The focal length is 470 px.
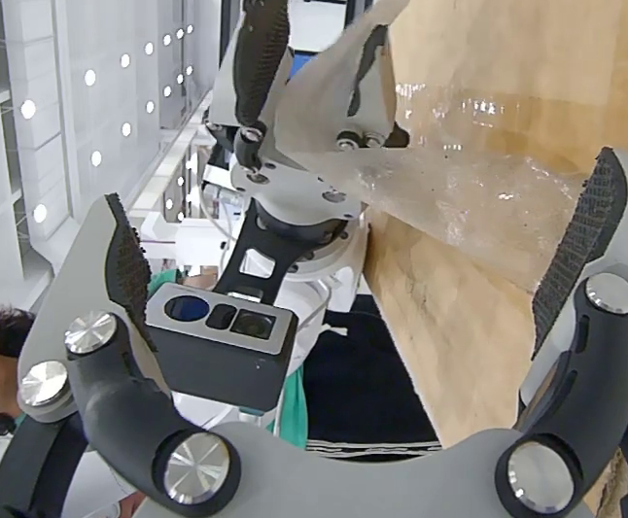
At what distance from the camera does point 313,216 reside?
0.894 ft

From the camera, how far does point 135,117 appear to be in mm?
6582

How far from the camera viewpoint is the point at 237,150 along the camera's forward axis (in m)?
0.226

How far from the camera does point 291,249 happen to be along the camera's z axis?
0.982 ft

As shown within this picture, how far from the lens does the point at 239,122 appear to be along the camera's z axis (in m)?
0.223

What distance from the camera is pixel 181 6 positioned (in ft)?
19.723

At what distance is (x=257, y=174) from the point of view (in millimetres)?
244
